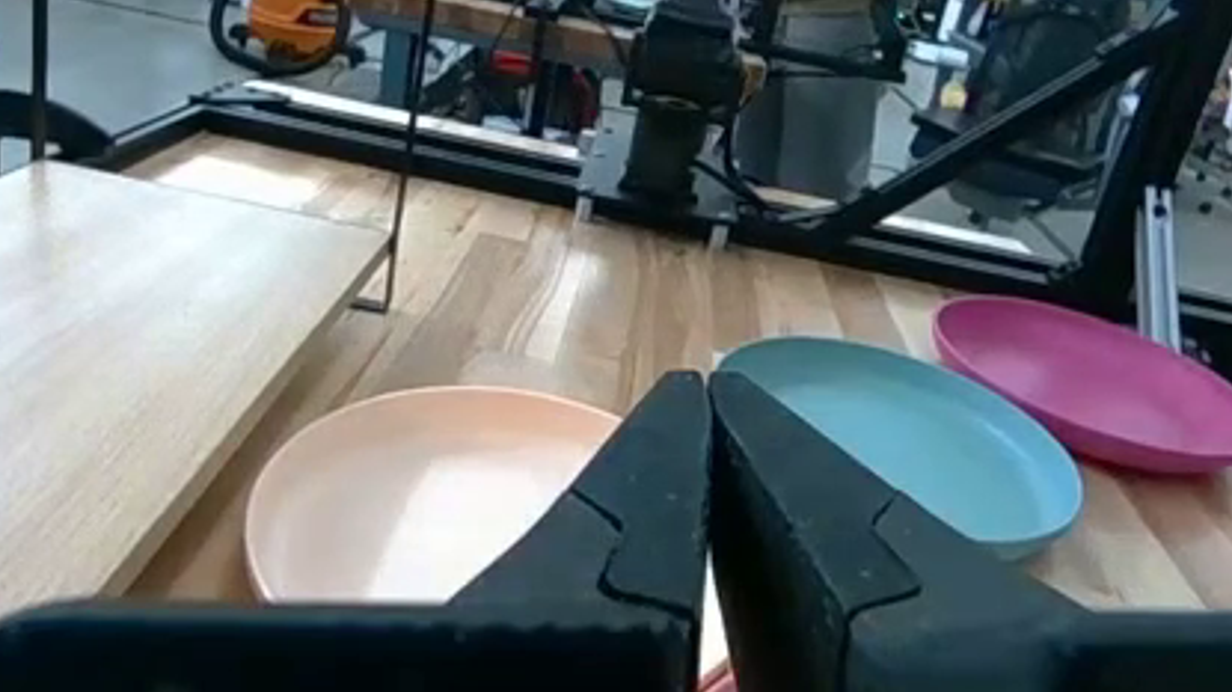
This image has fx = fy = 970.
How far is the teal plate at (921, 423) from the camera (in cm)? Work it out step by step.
Physical size ~ 17.5 cm
Opposite edges: (795, 339), (1068, 524)
Size in the image = sqrt((1068 - 795)**2 + (524 - 339)**2) = 330 px
Distance = focal length * physical size / size in the image = 970 * 17.5 / 330 = 51.4 cm
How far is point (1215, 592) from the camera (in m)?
0.466
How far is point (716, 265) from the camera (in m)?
0.723
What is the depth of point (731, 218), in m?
0.766
